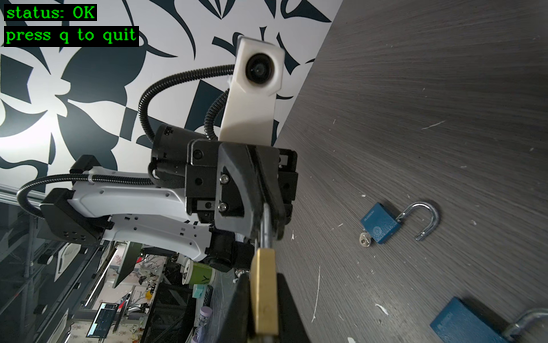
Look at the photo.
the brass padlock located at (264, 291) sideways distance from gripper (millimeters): right: 2
